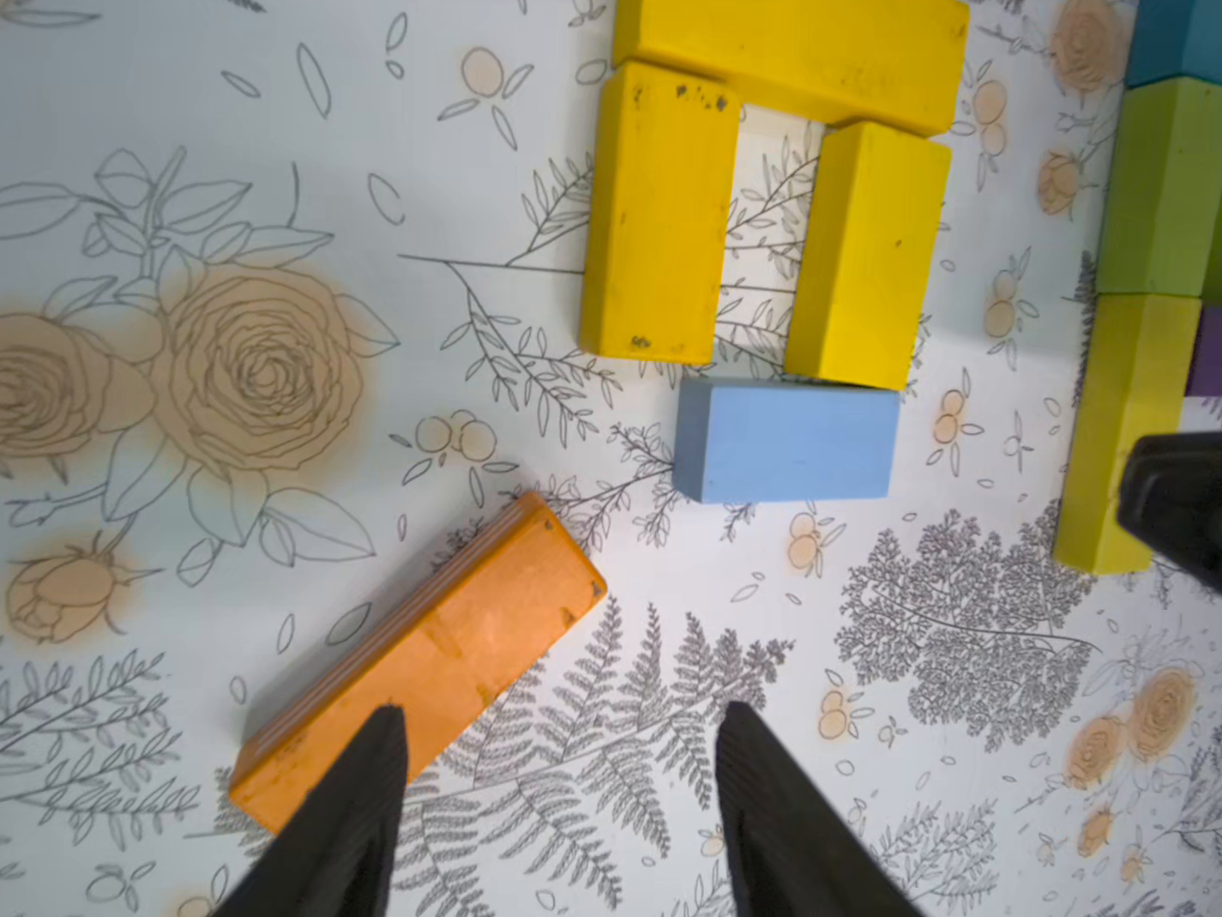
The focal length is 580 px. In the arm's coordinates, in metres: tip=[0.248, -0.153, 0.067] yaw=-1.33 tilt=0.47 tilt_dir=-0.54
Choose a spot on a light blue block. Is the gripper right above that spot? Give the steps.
Light blue block: at (786, 443)
Where the gripper would land: (495, 617)
Gap right in the picture ≈ 0.077 m
Gap up in the picture ≈ 0.033 m
Picture right, in the arm's axes = (cos(yaw), sin(yaw)) = (cos(-1.33), sin(-1.33)) = (0.238, -0.971)
Picture up, in the arm's axes = (-sin(yaw), cos(yaw)) = (0.971, 0.238)
Move = gap right × picture right + gap up × picture up = 0.077 × (0.238, -0.971) + 0.033 × (0.971, 0.238) = (0.050, -0.067) m
Goal = tip + move = (0.248, -0.153) + (0.050, -0.067) = (0.298, -0.220) m
Length of the move = √(0.050² + (-0.067)²) = 0.084 m
Lined up (within 0.02 m)? 0.084 ≥ 0.02, so no
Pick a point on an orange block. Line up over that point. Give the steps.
Orange block: at (434, 649)
Where the gripper would land: (495, 617)
Gap right in the picture ≈ -0.014 m
Gap up in the picture ≈ -0.005 m
Picture right, in the arm's axes = (cos(yaw), sin(yaw)) = (cos(-1.33), sin(-1.33)) = (0.238, -0.971)
Picture up, in the arm's axes = (-sin(yaw), cos(yaw)) = (0.971, 0.238)
Move = gap right × picture right + gap up × picture up = -0.014 × (0.238, -0.971) + (-0.005) × (0.971, 0.238) = (-0.008, 0.012) m
Goal = tip + move = (0.248, -0.153) + (-0.008, 0.012) = (0.240, -0.141) m
Length of the move = √((-0.008)² + 0.012²) = 0.014 m
Already lined up (within 0.02 m)? 0.014 < 0.02, so yes
